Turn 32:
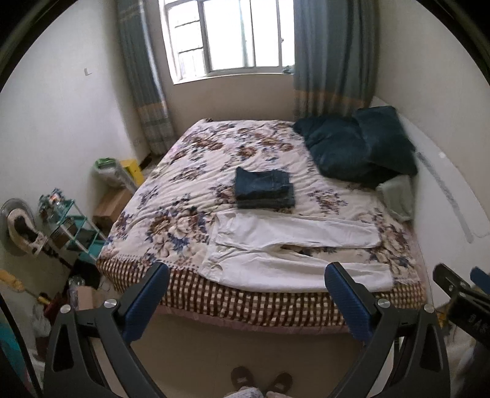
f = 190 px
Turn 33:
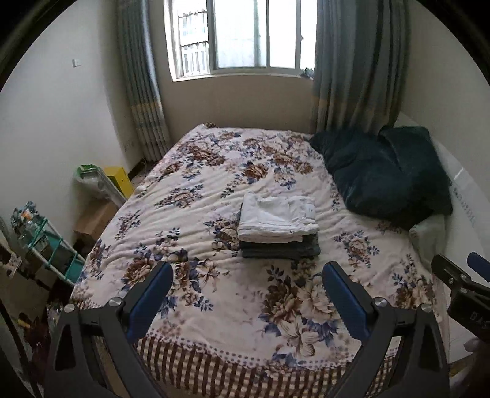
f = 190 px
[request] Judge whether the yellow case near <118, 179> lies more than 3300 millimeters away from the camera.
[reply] No.
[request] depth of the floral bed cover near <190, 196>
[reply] About 932 millimeters.
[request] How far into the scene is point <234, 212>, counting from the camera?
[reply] About 849 millimeters.
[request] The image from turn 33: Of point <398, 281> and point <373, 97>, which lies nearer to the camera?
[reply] Point <398, 281>.
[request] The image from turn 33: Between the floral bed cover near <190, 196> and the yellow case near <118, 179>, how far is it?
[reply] About 993 millimeters.
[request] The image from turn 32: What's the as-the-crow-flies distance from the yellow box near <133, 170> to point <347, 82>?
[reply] About 2371 millimeters.
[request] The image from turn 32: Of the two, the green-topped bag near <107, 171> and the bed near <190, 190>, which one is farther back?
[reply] The green-topped bag.
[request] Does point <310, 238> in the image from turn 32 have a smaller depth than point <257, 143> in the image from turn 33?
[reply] Yes.
